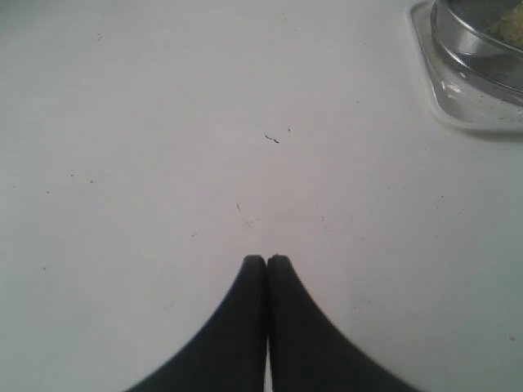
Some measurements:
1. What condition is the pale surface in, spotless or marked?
Marked with small dark scuffs
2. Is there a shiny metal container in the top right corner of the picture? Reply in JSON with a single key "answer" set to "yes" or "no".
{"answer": "yes"}
3. What's the camera depth reading for the tray at (x=458, y=114), in centimeters? Digits only.
31.1
4. In the photo, does the tray at (x=458, y=114) appear to the left of the hand? Return a boolean.
false
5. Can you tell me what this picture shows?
A pale, scuffed surface with small dark marks is seen from above, with dark gripper fingers at the bottom and part of a metal container on a light tray-like base in the top right corner.
